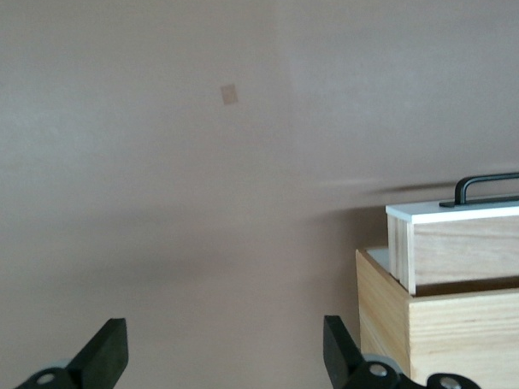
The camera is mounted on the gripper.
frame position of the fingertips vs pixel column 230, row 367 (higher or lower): higher
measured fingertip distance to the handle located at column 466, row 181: 14.3 in
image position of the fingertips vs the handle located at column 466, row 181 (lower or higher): lower
